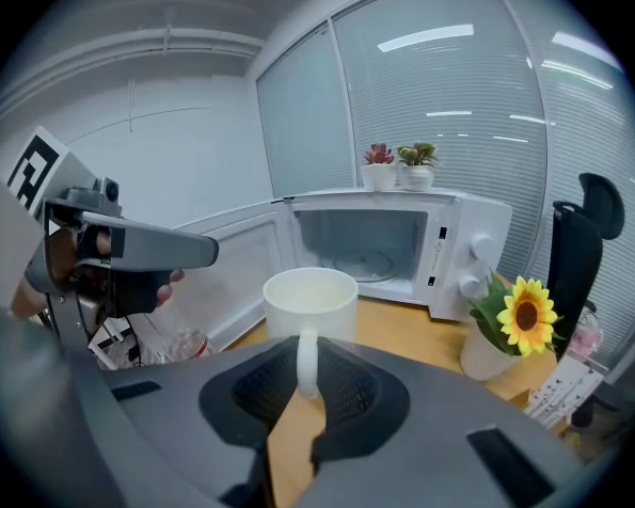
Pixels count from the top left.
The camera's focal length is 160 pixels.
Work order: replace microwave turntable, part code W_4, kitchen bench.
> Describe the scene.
A gripper is closing around the handle of a white mug on a wooden surface, with a white microwave behind it. Small potted plants sit on top of the microwave, and a yellow flower in a white pot stands to the right. A hand holding another device is at the left, and there are glass panels with blinds in the background.
> Tell me how far it is between point (437, 312) and the handle at (306, 358). [centimetres]
~32.0 centimeters
> Which is at less depth: point (437, 312) or point (316, 189)?
point (437, 312)
> Which lies at a shorter distance from the camera: the handle at (306, 358) or point (196, 207)?
the handle at (306, 358)
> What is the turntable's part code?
W_4
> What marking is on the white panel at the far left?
A black-and-white square marker pattern
> is point (180, 211) nearer to camera compared to point (240, 366)
(yes/no)
no
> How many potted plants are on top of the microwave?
There are two potted plants on top of the microwave.
